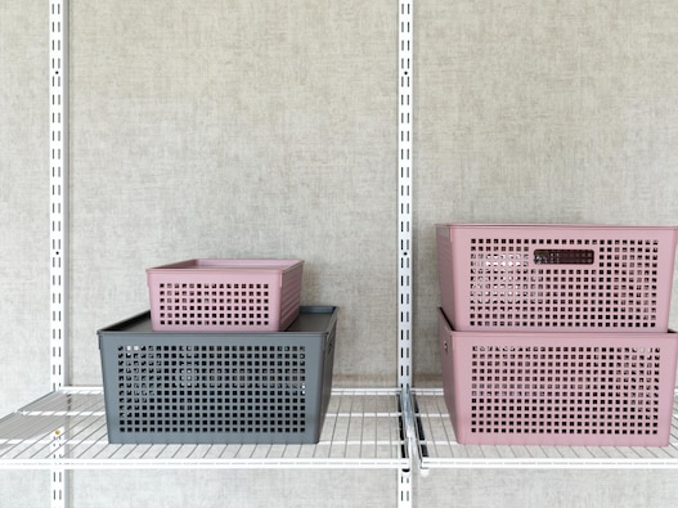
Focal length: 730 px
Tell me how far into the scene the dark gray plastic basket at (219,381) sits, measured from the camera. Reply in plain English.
From the lens, the dark gray plastic basket at (219,381) is about 102.7 centimeters away.
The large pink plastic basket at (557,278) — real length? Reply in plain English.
In real life, the large pink plastic basket at (557,278) is about 33.4 centimeters long.
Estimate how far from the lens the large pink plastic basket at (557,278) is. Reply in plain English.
The estimated depth of the large pink plastic basket at (557,278) from the camera is 104.3 centimeters.
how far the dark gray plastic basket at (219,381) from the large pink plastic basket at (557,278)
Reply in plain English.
The distance from the dark gray plastic basket at (219,381) to the large pink plastic basket at (557,278) is 50.3 centimeters.
